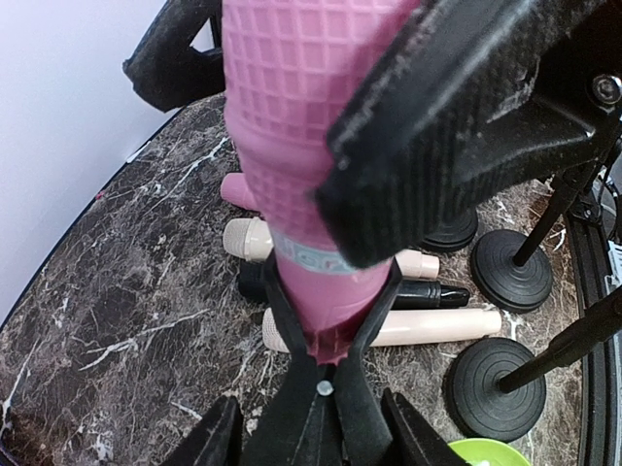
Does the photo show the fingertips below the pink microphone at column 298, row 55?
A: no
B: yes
B
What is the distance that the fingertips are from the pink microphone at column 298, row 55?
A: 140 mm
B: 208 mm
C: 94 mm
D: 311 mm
C
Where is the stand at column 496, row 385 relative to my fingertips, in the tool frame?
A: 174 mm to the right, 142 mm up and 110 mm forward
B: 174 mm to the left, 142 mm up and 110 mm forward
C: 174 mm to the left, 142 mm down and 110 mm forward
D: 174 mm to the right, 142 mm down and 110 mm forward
D
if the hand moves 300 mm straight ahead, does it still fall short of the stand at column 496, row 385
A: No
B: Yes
A
